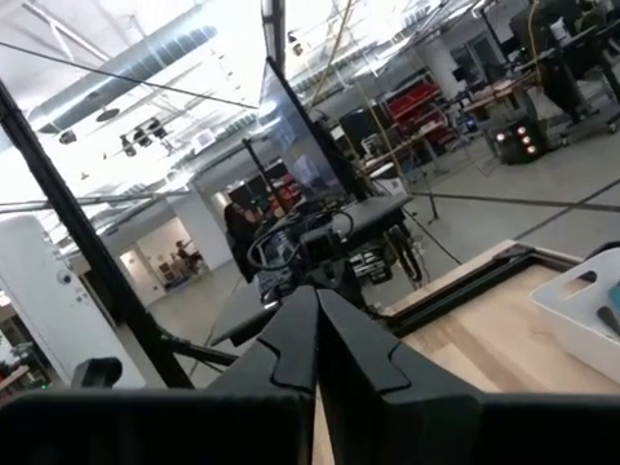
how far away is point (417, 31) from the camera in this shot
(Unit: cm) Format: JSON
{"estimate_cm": 529.7}
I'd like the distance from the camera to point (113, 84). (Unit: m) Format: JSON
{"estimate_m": 3.628}
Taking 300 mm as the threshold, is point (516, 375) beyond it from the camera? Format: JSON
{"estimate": true}
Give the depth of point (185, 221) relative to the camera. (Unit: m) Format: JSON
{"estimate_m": 5.233}
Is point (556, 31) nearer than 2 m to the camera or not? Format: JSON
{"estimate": false}
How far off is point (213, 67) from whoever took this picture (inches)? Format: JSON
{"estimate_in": 189.6}
